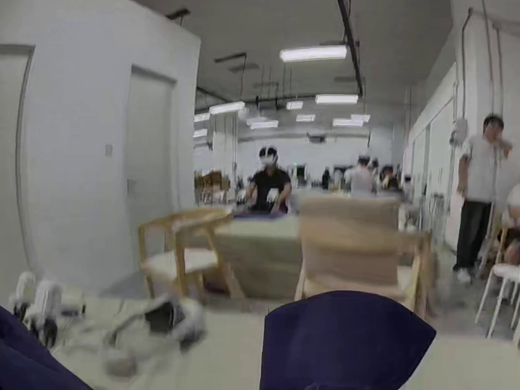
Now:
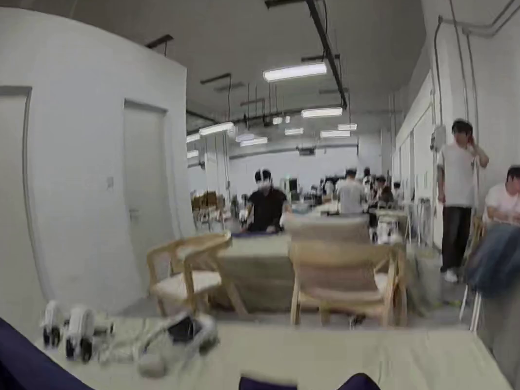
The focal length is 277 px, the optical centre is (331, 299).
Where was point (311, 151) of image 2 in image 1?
[321, 139]
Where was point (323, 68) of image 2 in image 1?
[342, 53]
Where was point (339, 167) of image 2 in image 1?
[349, 157]
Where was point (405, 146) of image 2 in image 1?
[419, 139]
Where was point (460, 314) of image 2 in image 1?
[476, 318]
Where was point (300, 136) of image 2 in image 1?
[311, 123]
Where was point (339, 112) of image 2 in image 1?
[354, 100]
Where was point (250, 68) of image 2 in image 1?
[266, 47]
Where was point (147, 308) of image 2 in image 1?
[134, 286]
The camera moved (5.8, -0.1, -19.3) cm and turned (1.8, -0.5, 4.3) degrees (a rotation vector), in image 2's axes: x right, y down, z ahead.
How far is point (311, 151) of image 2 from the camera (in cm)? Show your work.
Same point in image 1: (321, 139)
Lens distortion: too large to triangulate
Estimated depth ≈ 668.0 cm
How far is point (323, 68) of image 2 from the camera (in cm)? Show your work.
Same point in image 1: (342, 53)
Lens distortion: too large to triangulate
Estimated depth ≈ 402.1 cm
